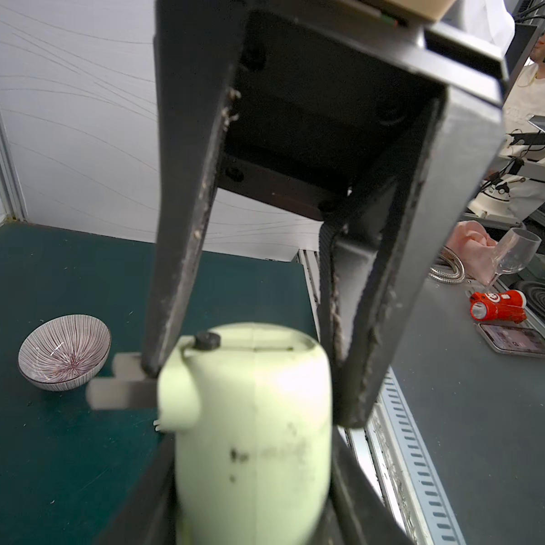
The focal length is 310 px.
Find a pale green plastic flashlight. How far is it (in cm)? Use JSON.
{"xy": [254, 448], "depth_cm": 6.2}
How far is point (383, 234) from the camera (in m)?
0.080
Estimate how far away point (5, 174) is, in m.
0.711
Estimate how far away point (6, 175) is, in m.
0.714
